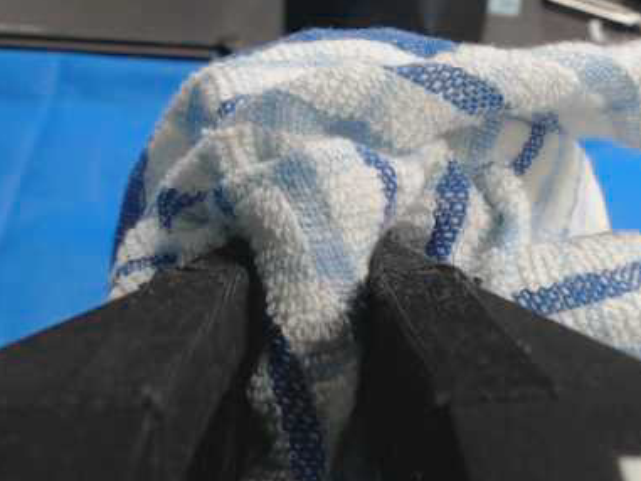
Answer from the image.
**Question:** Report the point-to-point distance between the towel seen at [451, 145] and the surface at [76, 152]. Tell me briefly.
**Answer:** ~49.4 cm

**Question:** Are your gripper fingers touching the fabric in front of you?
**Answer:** Yes, they are.

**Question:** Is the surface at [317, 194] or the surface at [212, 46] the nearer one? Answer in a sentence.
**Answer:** The surface at [317, 194] is closer to the camera.

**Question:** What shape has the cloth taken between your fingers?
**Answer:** It is bunched into a rounded, crumpled heap with a fold pinched in the middle.

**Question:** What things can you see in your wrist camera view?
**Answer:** Two black gripper fingers, a striped towel, a blue surface, and dark objects in the background.

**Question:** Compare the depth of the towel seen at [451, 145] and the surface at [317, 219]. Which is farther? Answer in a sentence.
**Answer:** The farther one is the towel seen at [451, 145].

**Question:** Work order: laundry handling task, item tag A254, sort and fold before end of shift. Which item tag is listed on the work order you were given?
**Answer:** The item tag listed on the work order is A254.

